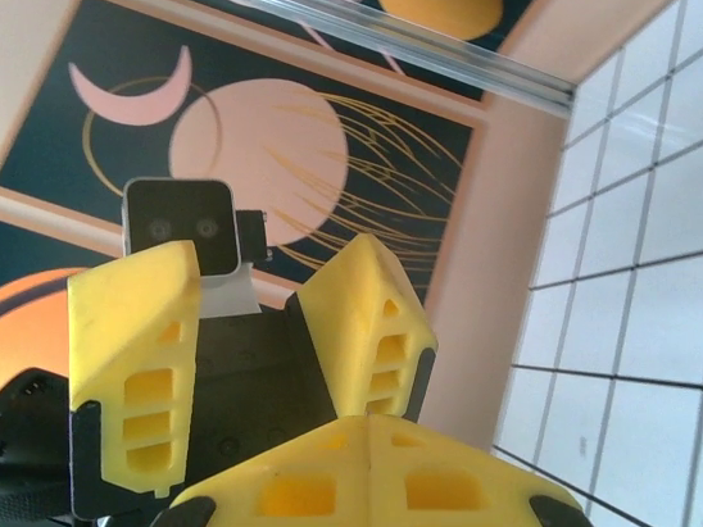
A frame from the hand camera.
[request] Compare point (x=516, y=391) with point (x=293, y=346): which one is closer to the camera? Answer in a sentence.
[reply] Between point (x=516, y=391) and point (x=293, y=346), the one more in the foreground is point (x=293, y=346).
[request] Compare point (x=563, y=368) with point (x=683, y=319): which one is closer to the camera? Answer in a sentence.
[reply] Between point (x=563, y=368) and point (x=683, y=319), the one more in the foreground is point (x=683, y=319).
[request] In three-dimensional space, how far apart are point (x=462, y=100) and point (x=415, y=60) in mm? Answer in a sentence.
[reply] Point (x=462, y=100) and point (x=415, y=60) are 94 millimetres apart.
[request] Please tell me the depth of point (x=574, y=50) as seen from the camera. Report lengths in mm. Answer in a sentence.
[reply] From the lens, point (x=574, y=50) is about 691 millimetres away.
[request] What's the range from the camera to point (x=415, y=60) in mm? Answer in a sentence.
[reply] The scene depth at point (x=415, y=60) is 761 millimetres.
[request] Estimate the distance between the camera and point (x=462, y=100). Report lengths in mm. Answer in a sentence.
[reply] The range from the camera to point (x=462, y=100) is 769 millimetres.
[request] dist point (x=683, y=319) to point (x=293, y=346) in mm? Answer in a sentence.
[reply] The distance of point (x=683, y=319) from point (x=293, y=346) is about 322 millimetres.
